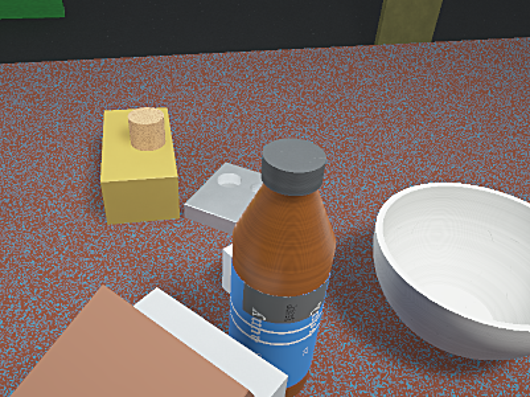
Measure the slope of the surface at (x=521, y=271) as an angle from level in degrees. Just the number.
58
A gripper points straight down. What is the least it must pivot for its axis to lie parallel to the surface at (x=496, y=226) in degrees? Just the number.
17
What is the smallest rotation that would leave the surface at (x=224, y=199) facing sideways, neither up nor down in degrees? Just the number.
90
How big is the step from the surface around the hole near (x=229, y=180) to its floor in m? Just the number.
0.012
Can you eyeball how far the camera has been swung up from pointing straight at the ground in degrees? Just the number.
53
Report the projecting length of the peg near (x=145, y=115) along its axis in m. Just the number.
0.027
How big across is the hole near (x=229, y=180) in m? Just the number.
0.024
